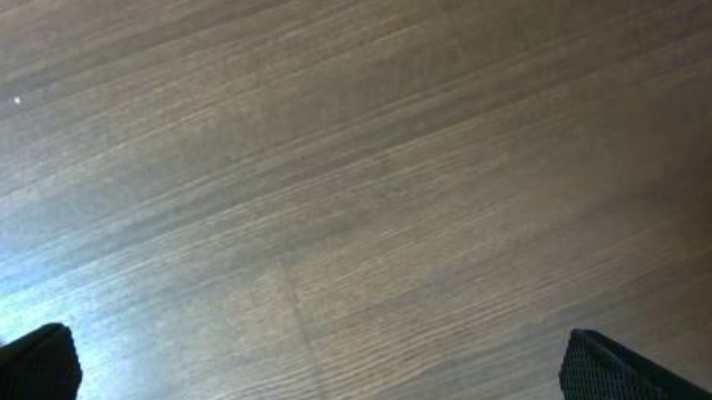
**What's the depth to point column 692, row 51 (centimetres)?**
33.8cm

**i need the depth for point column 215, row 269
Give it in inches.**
13.0in

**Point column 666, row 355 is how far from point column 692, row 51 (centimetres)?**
19.7cm

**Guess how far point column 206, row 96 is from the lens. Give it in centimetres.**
33.6cm

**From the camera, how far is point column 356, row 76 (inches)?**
13.3in

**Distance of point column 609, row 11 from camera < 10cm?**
no

